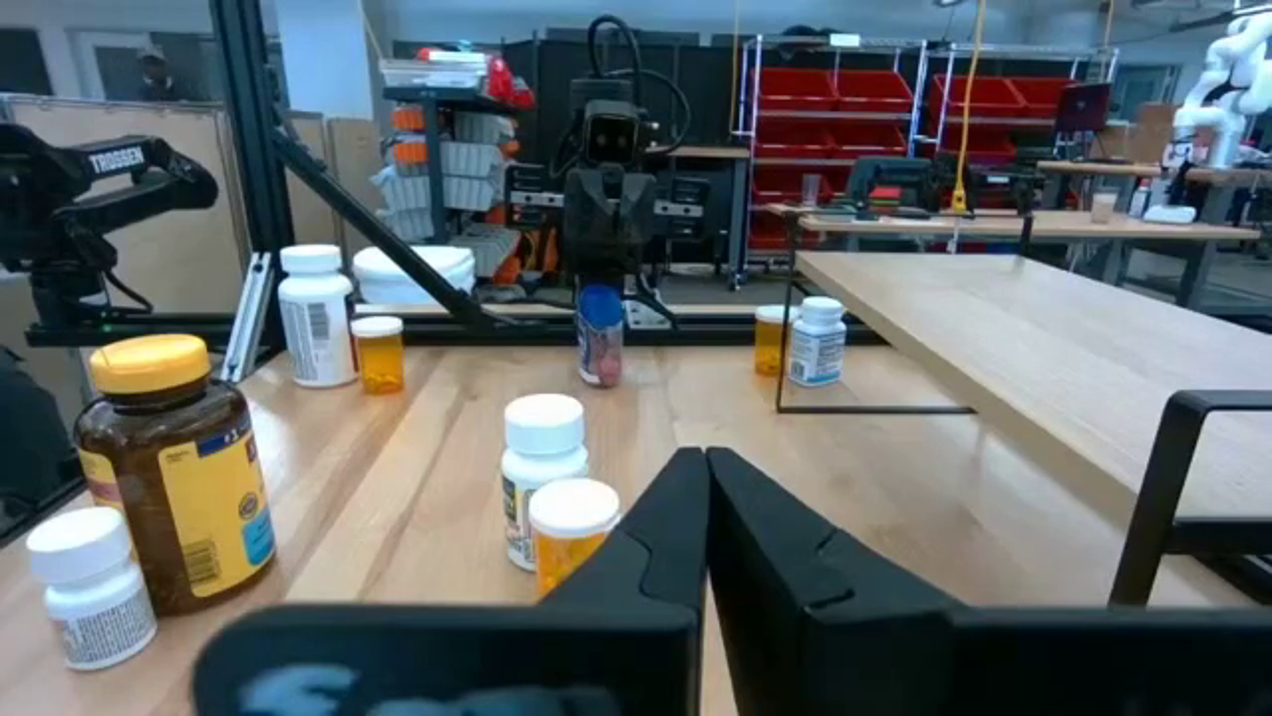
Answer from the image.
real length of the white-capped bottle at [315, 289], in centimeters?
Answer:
13 centimeters
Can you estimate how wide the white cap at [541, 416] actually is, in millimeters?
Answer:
42 millimeters
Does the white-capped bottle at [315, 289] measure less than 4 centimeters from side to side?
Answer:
nope
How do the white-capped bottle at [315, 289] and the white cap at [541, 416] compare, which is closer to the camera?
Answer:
the white cap
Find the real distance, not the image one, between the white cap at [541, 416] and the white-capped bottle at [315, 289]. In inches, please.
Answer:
14 inches
